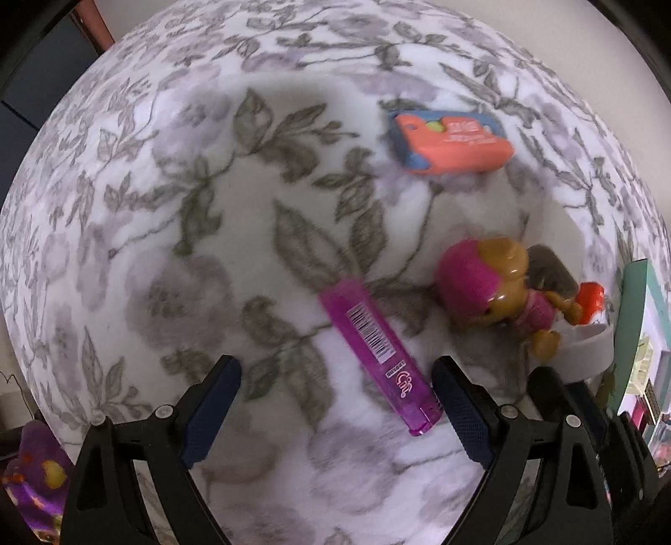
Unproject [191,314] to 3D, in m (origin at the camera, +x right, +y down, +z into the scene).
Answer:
(-0.071, 0.013, 0.114)

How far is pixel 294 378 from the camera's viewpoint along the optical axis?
111 mm

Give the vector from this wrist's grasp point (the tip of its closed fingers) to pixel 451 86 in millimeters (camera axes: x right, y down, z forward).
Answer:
(88, -185, 2)

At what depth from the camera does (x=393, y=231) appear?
0.120m

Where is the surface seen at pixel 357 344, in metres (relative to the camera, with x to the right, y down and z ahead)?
(0.010, 0.023, 0.105)

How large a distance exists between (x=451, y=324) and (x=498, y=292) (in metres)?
0.037

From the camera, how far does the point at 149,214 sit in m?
0.120

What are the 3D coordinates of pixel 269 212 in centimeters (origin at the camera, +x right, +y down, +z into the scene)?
(-3.2, -3.7, 12.0)

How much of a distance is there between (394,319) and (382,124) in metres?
0.111

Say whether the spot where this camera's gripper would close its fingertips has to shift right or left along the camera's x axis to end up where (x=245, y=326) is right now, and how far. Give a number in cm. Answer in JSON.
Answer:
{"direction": "left", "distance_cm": 4.1}

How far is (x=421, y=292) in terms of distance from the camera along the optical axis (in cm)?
11.7

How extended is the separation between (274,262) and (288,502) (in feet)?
0.425

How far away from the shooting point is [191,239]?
11.8 centimetres

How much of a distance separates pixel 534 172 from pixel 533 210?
3.4 cm

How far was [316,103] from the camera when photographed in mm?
128

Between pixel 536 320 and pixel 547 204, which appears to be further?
pixel 547 204

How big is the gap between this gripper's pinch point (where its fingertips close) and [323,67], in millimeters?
193

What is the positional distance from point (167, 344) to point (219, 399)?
0.050 m

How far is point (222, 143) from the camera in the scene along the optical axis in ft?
0.408

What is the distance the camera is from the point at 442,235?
4.74 inches

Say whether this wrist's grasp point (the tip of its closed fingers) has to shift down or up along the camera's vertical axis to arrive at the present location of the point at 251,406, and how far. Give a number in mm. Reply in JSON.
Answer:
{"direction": "down", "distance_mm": 22}

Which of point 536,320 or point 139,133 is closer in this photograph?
point 536,320

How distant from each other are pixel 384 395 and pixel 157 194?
16.8cm

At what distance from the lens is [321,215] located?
120 millimetres
